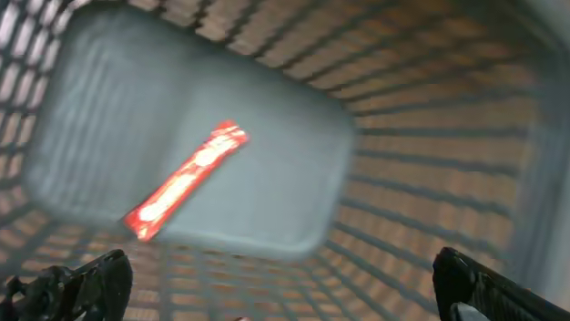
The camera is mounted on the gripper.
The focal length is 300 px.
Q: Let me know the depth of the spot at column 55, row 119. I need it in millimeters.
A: 284
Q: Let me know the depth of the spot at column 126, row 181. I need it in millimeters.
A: 312
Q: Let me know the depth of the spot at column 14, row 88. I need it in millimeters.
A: 234
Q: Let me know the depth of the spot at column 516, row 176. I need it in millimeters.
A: 229
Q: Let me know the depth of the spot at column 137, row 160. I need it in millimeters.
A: 315
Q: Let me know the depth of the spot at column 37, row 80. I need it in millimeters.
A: 259
